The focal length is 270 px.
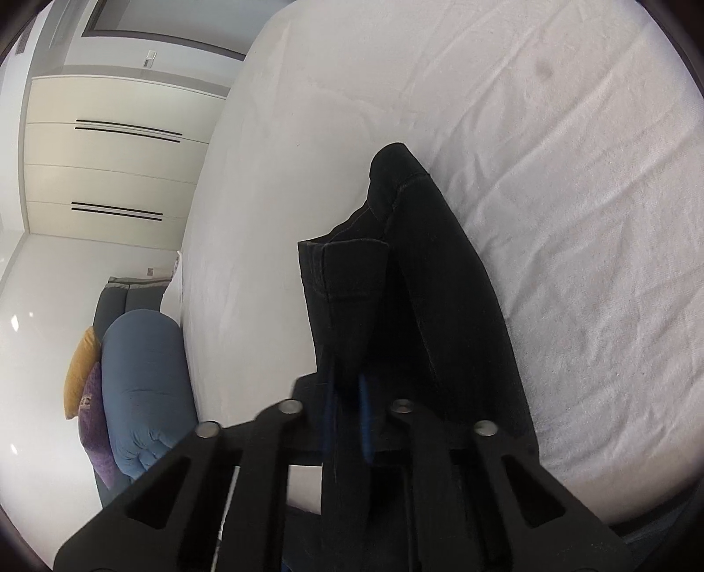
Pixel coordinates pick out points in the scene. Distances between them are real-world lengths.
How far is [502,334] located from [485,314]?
1.2 cm

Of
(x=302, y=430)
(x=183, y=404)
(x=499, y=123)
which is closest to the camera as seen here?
(x=302, y=430)

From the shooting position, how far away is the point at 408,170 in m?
0.146

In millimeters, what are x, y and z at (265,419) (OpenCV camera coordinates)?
(-26, 38, 74)

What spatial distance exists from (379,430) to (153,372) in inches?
36.04

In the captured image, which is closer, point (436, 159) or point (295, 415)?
point (295, 415)

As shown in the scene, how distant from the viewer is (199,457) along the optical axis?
57mm

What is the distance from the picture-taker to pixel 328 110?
0.259 meters

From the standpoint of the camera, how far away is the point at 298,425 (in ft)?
0.252

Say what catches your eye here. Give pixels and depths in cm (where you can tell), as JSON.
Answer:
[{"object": "leg hem", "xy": [348, 282]}, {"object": "blue bolster", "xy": [145, 387], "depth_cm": 61.1}]

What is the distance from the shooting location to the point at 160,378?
2.247 ft

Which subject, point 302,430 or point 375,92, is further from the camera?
point 375,92

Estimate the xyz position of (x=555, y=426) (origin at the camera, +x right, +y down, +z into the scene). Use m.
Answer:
(0.095, 0.061, 0.090)

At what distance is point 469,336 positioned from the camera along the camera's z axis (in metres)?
0.120

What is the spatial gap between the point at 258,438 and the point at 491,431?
68mm

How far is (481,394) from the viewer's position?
0.362ft

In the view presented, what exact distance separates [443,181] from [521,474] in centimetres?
15.1

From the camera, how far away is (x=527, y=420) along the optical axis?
0.090 meters
